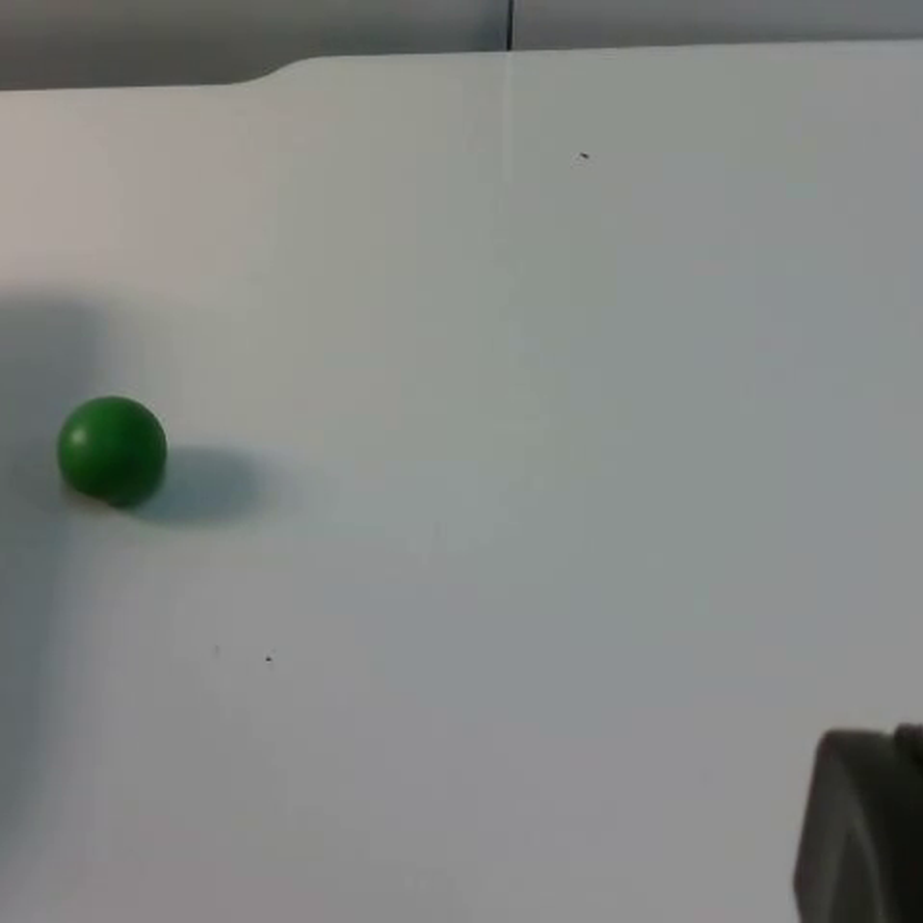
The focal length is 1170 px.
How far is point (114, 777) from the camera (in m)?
0.409
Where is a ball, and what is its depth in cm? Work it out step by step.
Pixel: (112, 451)
Edge pixels: (56, 453), (166, 453)
Apparent size = 166 - 56 = 110 px
Actual size ≈ 4.2 cm
Distance = focal length × actual size / apparent size = 1170 × 4.2 / 110 = 44.7 cm
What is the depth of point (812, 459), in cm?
50.9
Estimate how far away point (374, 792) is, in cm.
40.4
